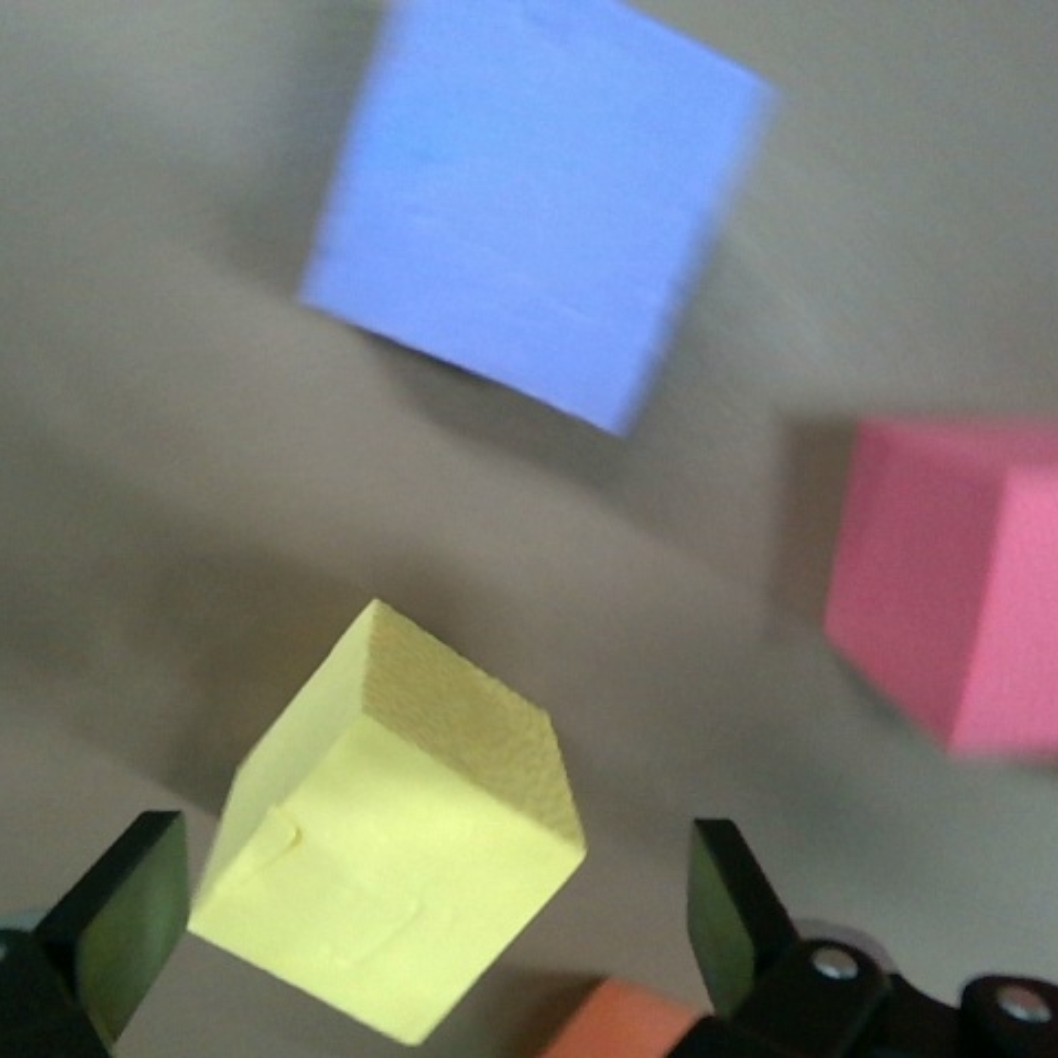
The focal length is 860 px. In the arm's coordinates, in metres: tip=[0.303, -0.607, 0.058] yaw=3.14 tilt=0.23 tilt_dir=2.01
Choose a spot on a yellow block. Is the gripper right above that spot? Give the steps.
Yellow block: at (389, 827)
Spot straight below the gripper: (438, 832)
Gap right in the picture ≈ -0.010 m
Gap up in the picture ≈ 0.002 m
Picture right, in the arm's axes = (cos(yaw), sin(yaw)) = (cos(3.14), sin(3.14)) = (-1.000, 0.002)
Picture up, in the arm's axes = (-sin(yaw), cos(yaw)) = (-0.002, -1.000)
Move = gap right · picture right + gap up · picture up = -0.010 · (-1.000, 0.002) + 0.002 · (-0.002, -1.000) = (0.010, -0.002) m
Target = tip + move = (0.303, -0.607) + (0.010, -0.002) = (0.313, -0.609) m
Length of the move = √(0.010² + (-0.002)²) = 0.010 m
Lined up (within 0.02 m)? 0.010 < 0.02, so yes
